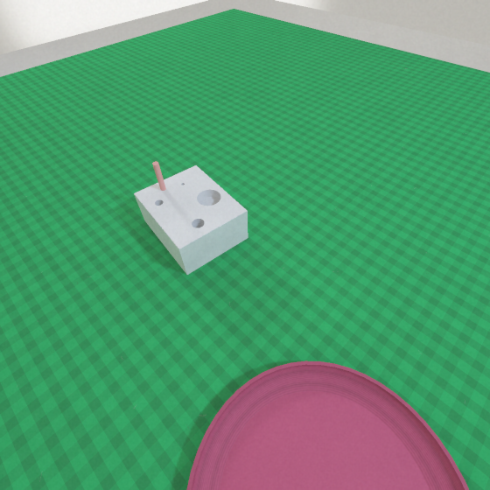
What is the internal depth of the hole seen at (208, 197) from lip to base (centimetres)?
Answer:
1.2
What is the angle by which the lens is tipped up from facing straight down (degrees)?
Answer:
39
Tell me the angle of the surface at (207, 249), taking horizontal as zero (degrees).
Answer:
90
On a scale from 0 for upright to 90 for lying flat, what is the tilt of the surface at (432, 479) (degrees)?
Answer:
71
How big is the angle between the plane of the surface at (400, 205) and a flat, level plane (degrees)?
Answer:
0
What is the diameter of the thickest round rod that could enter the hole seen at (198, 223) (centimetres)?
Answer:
1.4
